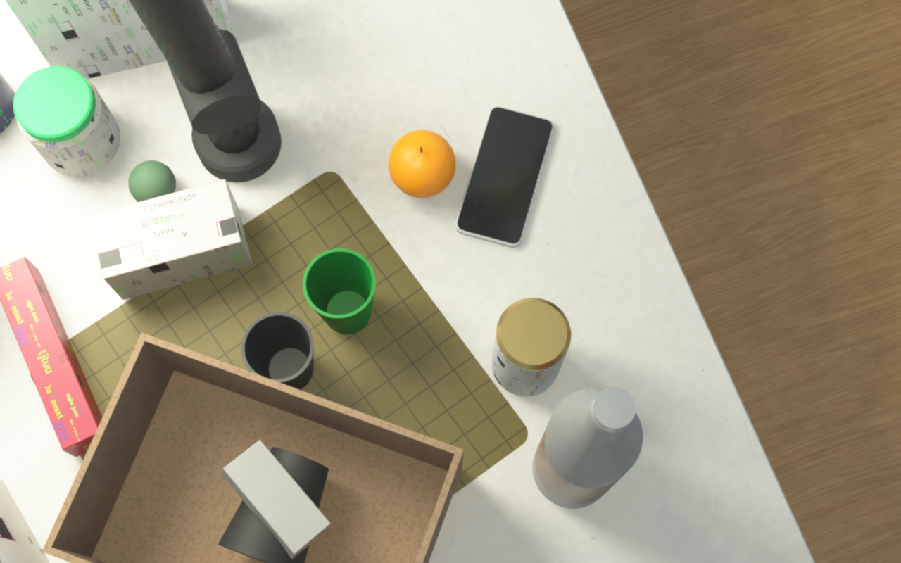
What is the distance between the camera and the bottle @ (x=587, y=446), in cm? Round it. 92 cm from the camera.
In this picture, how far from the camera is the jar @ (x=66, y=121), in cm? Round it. The depth is 113 cm.
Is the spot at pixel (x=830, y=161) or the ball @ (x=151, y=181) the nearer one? The closer one is the ball @ (x=151, y=181).
